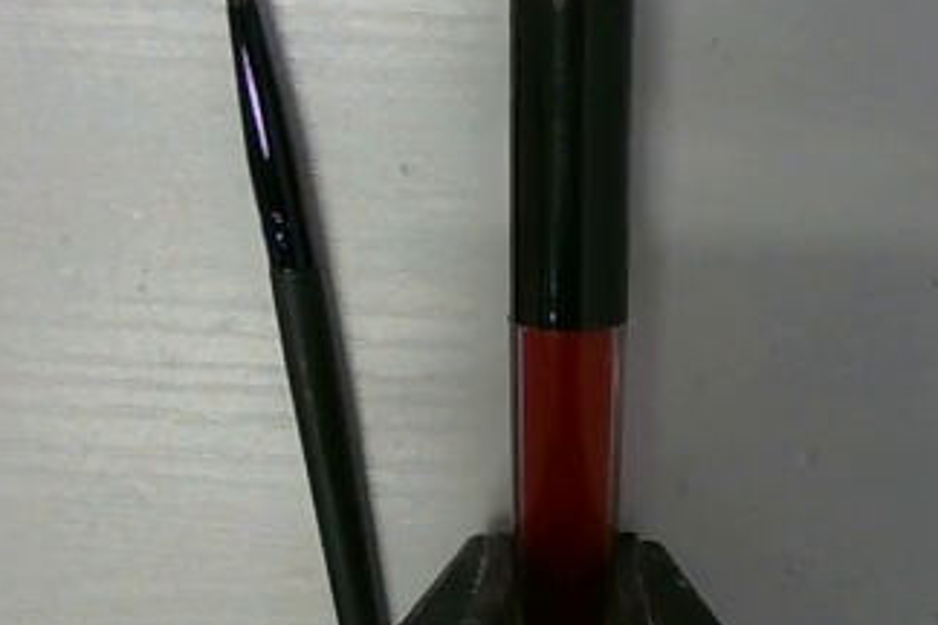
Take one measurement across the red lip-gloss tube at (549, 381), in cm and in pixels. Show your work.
Physical size ≈ 1.2 cm
Endpoints: (513, 381), (618, 381)
Size in pixels = 618 − 513 = 105 px
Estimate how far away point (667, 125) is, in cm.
12.8
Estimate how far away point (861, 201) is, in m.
0.130
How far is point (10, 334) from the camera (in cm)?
14.2
